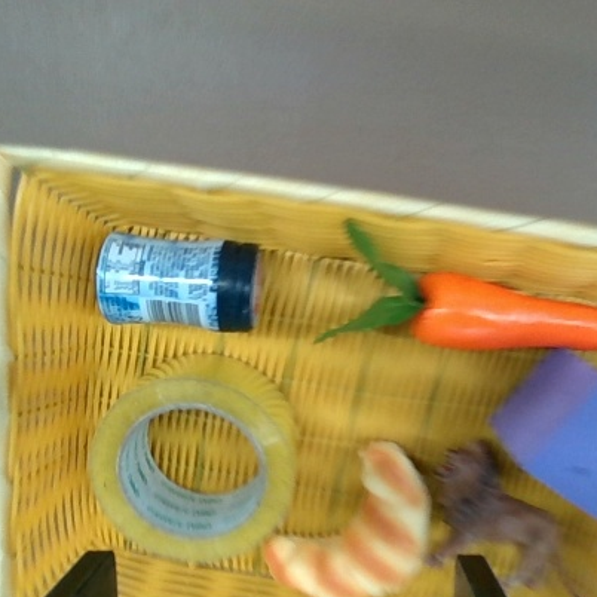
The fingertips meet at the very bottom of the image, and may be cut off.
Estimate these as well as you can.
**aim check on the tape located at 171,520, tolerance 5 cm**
no

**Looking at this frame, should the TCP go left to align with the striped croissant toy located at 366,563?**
no

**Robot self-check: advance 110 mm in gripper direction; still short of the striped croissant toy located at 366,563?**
yes

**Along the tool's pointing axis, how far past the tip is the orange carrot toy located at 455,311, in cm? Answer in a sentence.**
To be level with the orange carrot toy located at 455,311, the gripper must still advance 14.5 cm.

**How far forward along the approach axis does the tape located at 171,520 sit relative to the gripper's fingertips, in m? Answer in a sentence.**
Counting only the direction the gripper points, the tape located at 171,520 is ahead of the jaw tips by 0.164 m.

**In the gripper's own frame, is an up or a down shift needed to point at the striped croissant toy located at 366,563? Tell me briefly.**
Shift down.

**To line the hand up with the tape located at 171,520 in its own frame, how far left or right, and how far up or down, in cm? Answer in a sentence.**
It's 7.9 cm left and 5.3 cm down in the gripper's frame.

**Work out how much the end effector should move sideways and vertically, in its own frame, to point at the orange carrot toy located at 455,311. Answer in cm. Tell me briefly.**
The gripper should go 7.8 cm right and 6.8 cm up.

